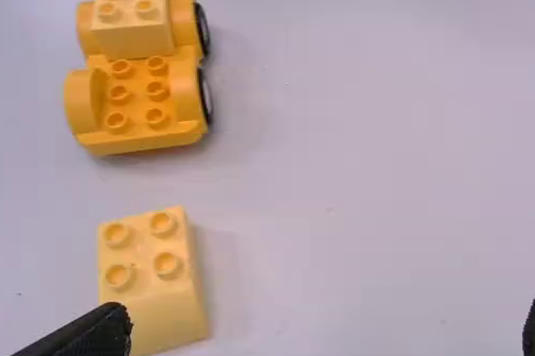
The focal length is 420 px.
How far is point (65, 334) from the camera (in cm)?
7.6
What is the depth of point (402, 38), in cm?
24.7
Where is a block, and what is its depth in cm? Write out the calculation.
Position in the image: (152, 279)
Edges: (136, 215), (163, 351)
Apparent size = √((163 - 136)² + (351 - 215)²) = 139 px
Real size ≈ 5.1 cm
Depth = focal length · real size / apparent size = 420 · 5.1 / 139 = 15.4 cm
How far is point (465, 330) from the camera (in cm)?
16.1
